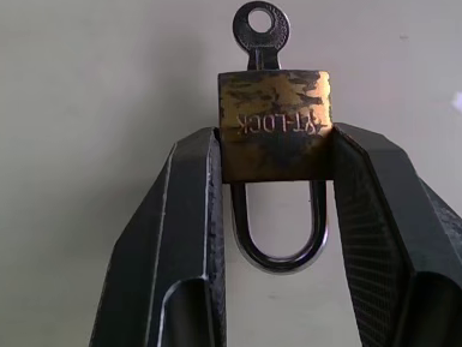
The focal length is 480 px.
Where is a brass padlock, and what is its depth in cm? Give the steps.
Pixel: (275, 109)
Opposite edges: (272, 4), (279, 272)
Span in the image = sqrt((279 - 272)**2 + (272 - 4)**2) = 268 px
Real span ~ 5.7 cm
Distance = focal length * real span / span in the image = 480 * 5.7 / 268 = 10.2 cm
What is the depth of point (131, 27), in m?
0.122
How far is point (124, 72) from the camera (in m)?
0.119
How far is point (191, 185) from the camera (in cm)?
7.4
